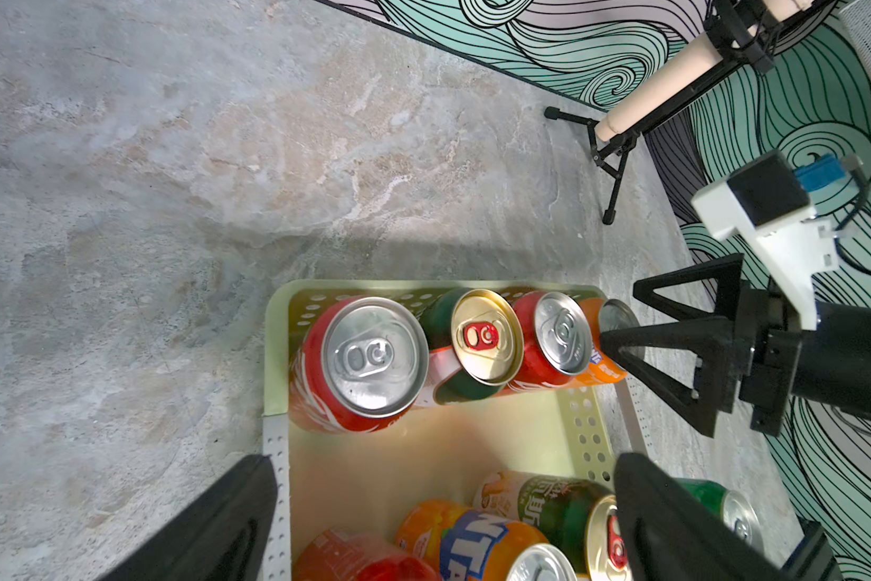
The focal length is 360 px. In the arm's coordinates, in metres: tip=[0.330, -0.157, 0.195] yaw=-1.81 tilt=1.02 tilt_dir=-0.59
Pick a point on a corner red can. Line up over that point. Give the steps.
Corner red can: at (365, 358)
Going straight down, the gripper lands at: (309, 464)
Gap right in the picture ≈ -0.003 m
Gap up in the picture ≈ 0.043 m
Picture right, in the arm's axes = (cos(yaw), sin(yaw)) = (cos(-1.81), sin(-1.81)) = (-0.237, -0.972)
Picture up, in the arm's axes = (-sin(yaw), cos(yaw)) = (0.972, -0.237)
Move = gap right × picture right + gap up × picture up = -0.003 × (-0.237, -0.972) + 0.043 × (0.972, -0.237) = (0.043, -0.007) m
New position = tip + move = (0.330, -0.157) + (0.043, -0.007) = (0.373, -0.164) m
Distance to move = √(0.043² + (-0.007)²) = 0.044 m
Lined up already (within 0.02 m)? 0.044 ≥ 0.02, so no
